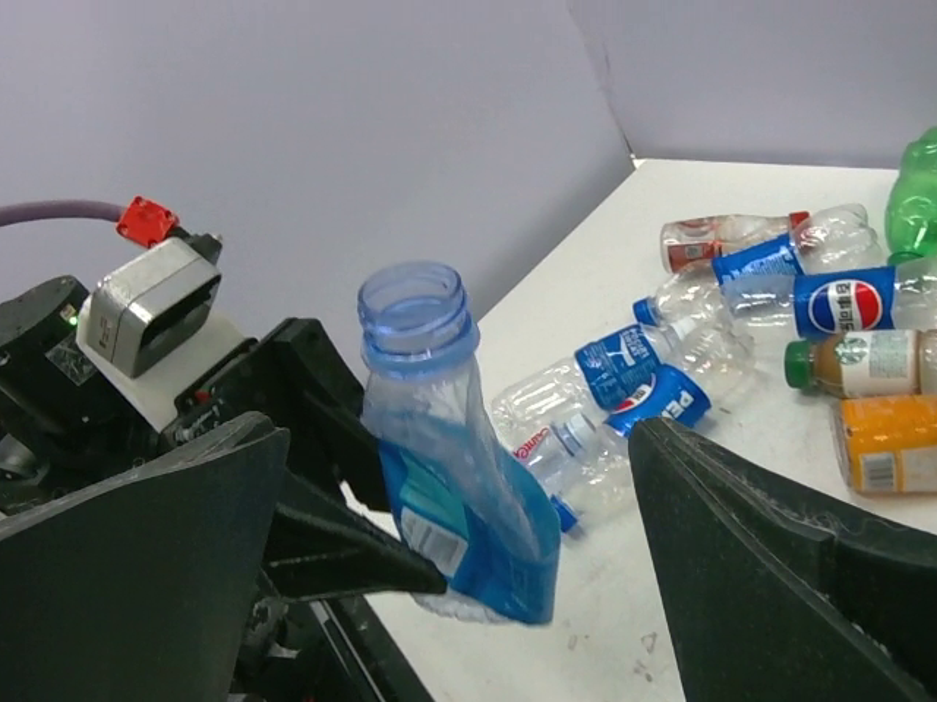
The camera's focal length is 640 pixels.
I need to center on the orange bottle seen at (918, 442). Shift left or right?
Pretty sure it's right.
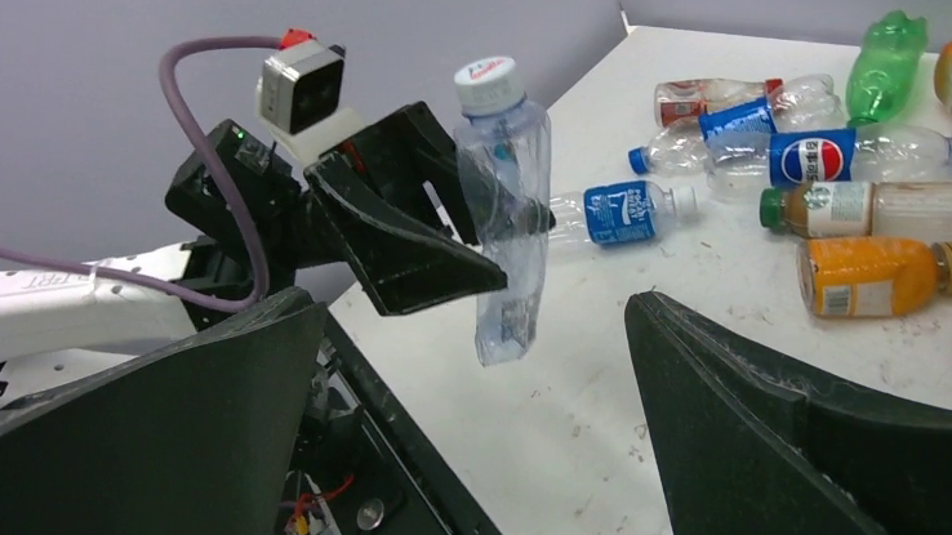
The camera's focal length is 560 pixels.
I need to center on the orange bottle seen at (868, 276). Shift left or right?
Pretty sure it's right.
